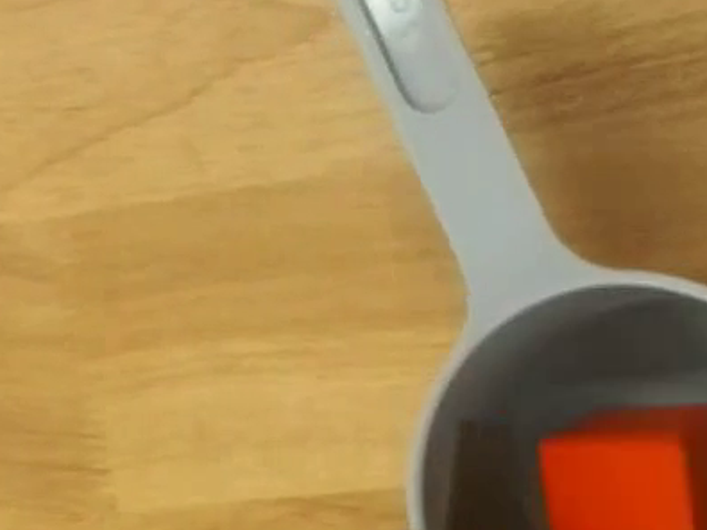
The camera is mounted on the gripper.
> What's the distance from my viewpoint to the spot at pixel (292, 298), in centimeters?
Somewhere near 32.4 cm.
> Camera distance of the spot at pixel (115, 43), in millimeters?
The spot at pixel (115, 43) sits about 337 mm away.
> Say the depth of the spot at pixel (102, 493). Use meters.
0.346 m from the camera.
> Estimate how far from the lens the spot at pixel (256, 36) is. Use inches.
12.7 in.
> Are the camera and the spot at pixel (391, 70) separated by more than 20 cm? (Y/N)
Y
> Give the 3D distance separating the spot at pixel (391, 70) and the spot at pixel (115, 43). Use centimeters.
Roughly 10.8 cm in a straight line.
